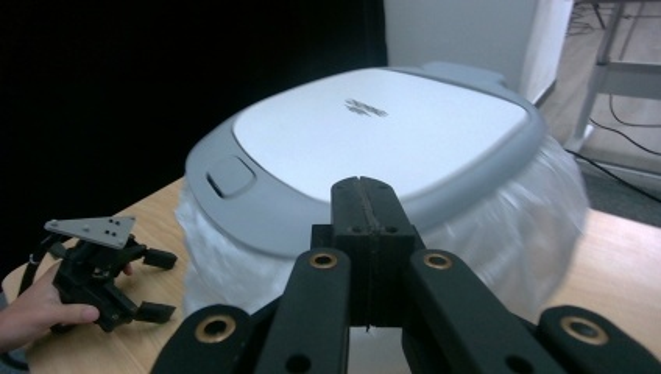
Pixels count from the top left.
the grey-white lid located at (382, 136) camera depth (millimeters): 191
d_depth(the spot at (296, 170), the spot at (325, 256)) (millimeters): 102
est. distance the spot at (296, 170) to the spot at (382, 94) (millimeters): 100
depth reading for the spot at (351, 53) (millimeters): 1654
